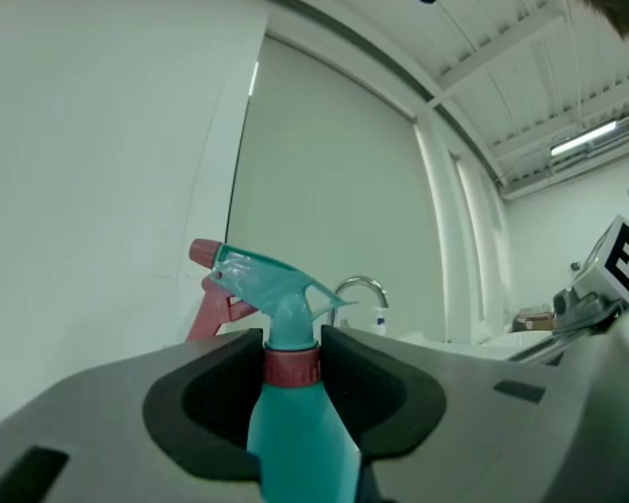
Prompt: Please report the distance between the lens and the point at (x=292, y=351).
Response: Approx. 4.1 inches

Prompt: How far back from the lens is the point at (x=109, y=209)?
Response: Approx. 12.2 inches

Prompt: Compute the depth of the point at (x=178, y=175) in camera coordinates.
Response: Approx. 16.1 inches

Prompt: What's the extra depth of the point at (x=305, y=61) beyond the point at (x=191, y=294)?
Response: Approx. 25.2 inches

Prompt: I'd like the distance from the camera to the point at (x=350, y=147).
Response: Approx. 43.0 inches

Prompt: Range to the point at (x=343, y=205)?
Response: Approx. 38.3 inches

